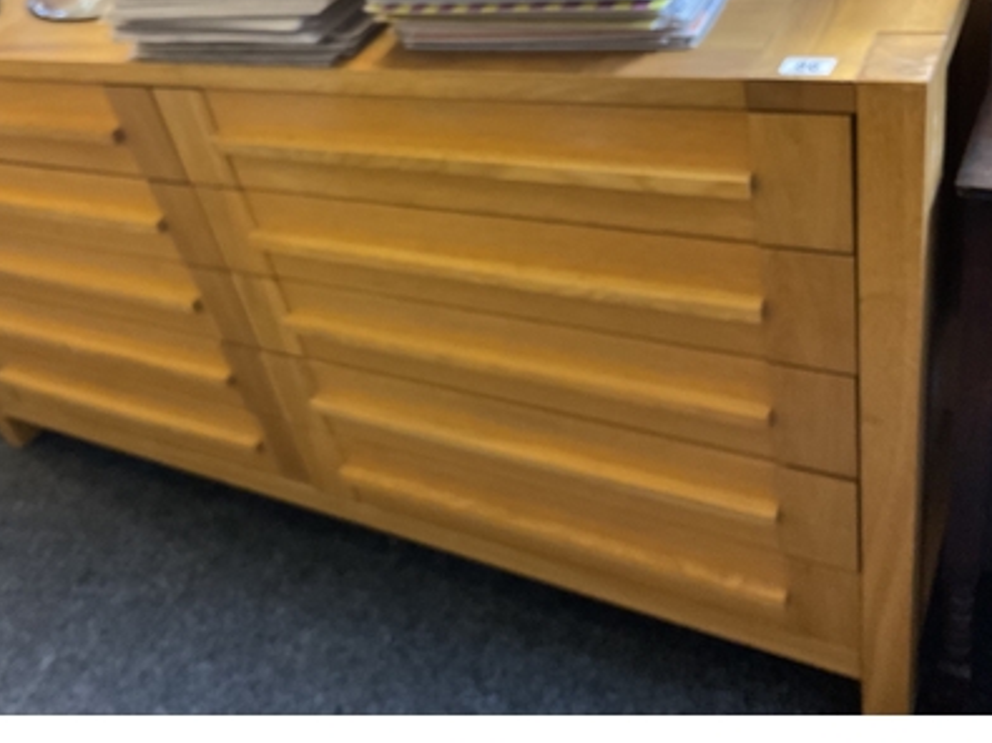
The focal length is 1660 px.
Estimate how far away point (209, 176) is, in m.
1.744
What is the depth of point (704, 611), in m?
1.775
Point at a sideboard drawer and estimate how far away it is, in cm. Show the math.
Pixel: (553, 161)
Opposite edges: (207, 141), (850, 187)
Apparent span = √((850 - 207)² + (187 - 141)²) = 645 px
Actual span ≈ 58.3 cm
Depth = focal length · actual span / apparent span = 1660 · 58.3 / 645 = 150.0 cm
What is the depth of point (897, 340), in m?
1.433
